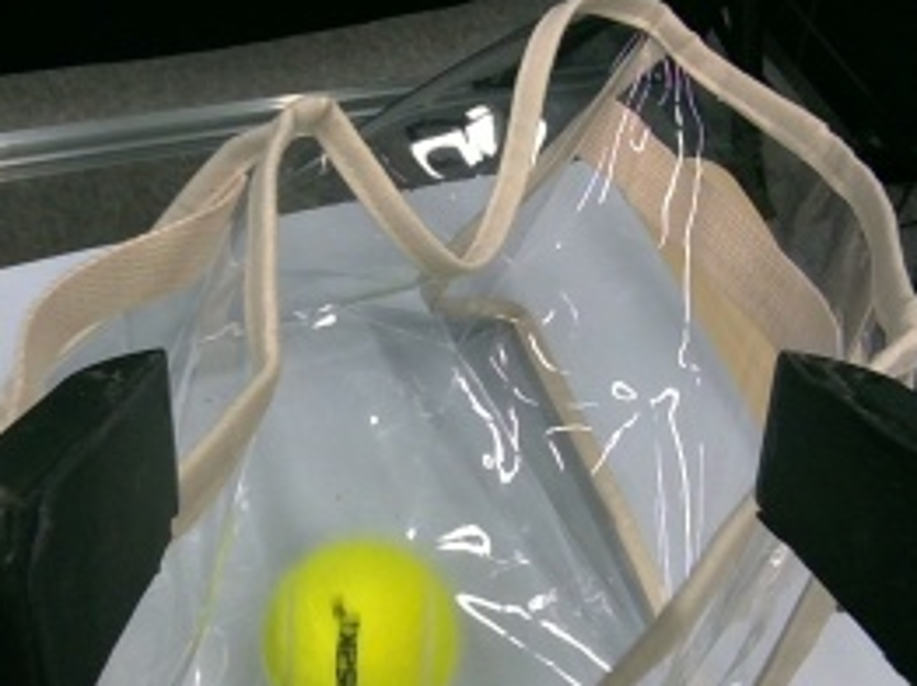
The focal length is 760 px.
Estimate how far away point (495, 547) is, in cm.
32.5
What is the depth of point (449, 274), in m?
0.214
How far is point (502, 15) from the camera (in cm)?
140.2
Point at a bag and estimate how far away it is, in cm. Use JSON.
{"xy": [474, 302], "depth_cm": 37.5}
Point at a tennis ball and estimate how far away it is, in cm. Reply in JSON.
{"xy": [362, 617], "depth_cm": 27.8}
